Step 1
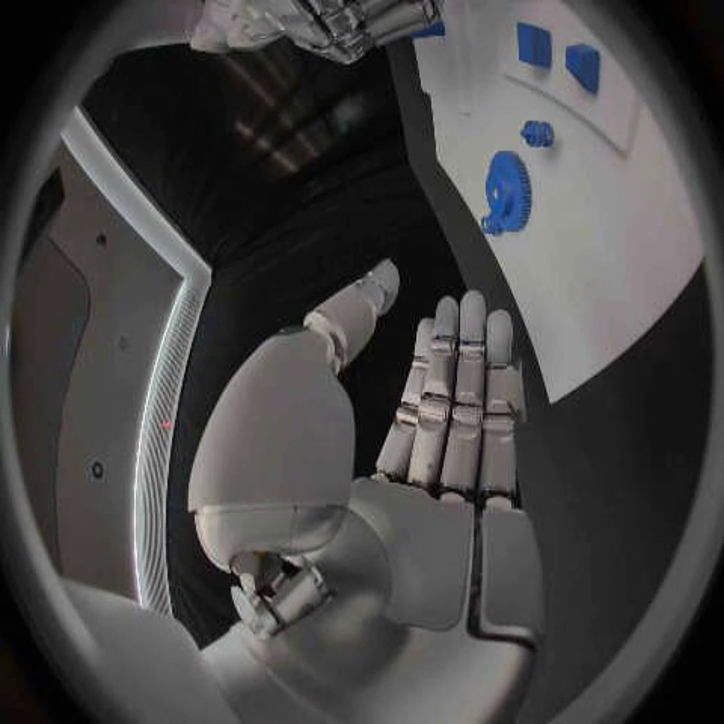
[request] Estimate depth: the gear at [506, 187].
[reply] The gear at [506, 187] sits about 127 millimeters away.
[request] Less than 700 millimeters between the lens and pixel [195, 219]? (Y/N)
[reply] N.
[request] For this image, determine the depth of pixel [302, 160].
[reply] 976 millimeters.
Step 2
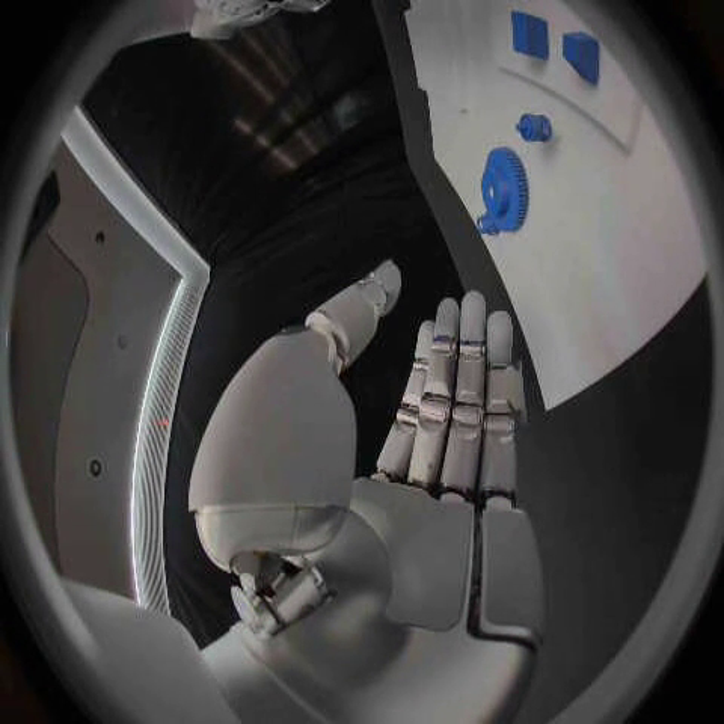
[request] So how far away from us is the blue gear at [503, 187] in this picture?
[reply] 122 millimeters from the camera.
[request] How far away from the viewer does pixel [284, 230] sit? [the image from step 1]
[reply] 1135 millimeters or so.
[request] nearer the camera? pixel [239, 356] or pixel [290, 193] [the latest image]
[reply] Pretty sure it's pixel [239, 356].
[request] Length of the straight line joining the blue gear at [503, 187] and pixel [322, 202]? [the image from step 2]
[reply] About 1206 millimeters apart.
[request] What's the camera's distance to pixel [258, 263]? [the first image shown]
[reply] I'd say 1126 millimeters.
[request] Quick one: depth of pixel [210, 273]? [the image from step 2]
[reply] Maybe 1322 millimeters.
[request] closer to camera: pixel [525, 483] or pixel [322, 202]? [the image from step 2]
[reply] That would be pixel [525, 483].
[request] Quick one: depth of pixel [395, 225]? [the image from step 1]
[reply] 867 millimeters, roughly.
